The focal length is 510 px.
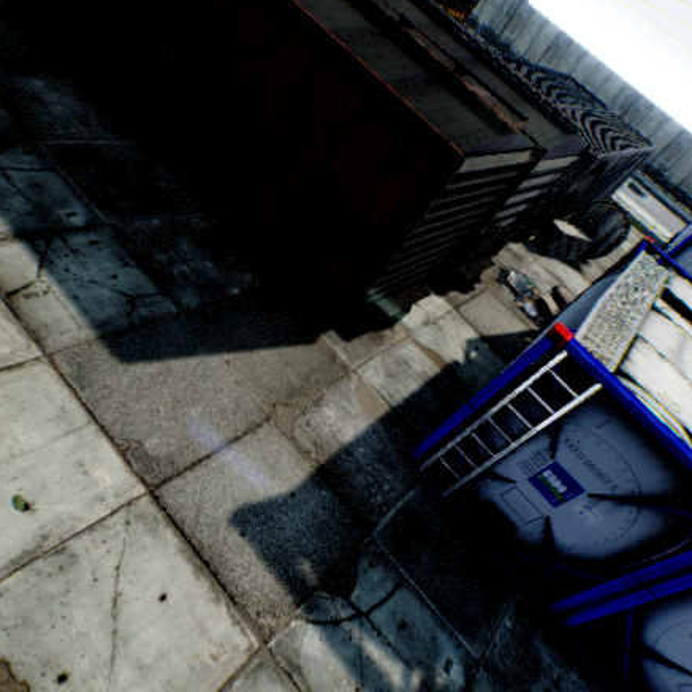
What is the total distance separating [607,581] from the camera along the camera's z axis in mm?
6377

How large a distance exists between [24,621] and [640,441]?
6434 mm

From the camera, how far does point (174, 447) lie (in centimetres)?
586

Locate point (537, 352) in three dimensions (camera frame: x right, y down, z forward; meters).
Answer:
(2.22, 0.09, 6.00)

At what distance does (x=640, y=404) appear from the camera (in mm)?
5646

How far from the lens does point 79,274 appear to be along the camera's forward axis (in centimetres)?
682

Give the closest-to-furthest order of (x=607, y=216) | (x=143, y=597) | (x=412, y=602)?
1. (x=143, y=597)
2. (x=412, y=602)
3. (x=607, y=216)

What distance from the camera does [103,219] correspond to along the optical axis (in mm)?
7742

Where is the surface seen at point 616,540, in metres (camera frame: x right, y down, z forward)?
(3.32, 2.42, 6.24)

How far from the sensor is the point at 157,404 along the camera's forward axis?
611 cm

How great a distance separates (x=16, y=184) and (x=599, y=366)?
817cm

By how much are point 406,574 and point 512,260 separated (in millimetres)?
10914

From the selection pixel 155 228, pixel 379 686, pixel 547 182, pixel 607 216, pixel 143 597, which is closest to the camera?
pixel 143 597

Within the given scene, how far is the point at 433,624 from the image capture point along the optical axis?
604 cm

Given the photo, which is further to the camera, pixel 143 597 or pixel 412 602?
pixel 412 602

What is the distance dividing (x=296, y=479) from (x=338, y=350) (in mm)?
2679

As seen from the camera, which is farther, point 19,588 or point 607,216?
point 607,216

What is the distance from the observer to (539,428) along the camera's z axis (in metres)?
6.24

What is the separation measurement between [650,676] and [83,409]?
7.90 metres

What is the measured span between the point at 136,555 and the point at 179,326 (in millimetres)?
3245

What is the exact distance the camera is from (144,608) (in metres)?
4.61

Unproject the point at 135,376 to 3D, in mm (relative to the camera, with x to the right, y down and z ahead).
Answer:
(-2643, 390, 6221)

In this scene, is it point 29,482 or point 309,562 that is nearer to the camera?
point 29,482
